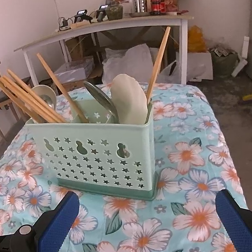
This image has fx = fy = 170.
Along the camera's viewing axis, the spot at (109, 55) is one hundred forty-five centimetres out.
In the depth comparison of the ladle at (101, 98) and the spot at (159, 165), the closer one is the ladle at (101, 98).
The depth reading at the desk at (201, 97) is forty-seven centimetres.
